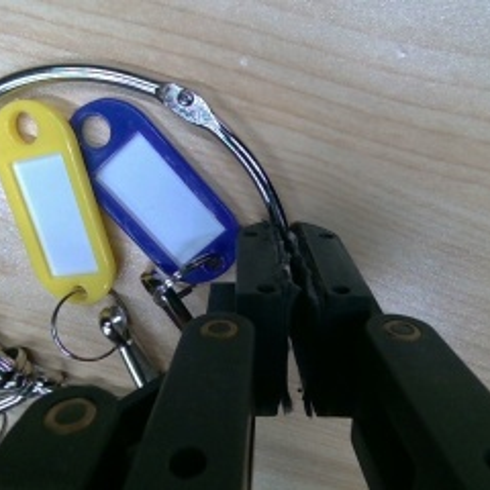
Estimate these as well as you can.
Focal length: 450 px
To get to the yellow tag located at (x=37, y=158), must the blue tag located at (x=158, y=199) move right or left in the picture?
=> left
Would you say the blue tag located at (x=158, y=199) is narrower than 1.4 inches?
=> yes
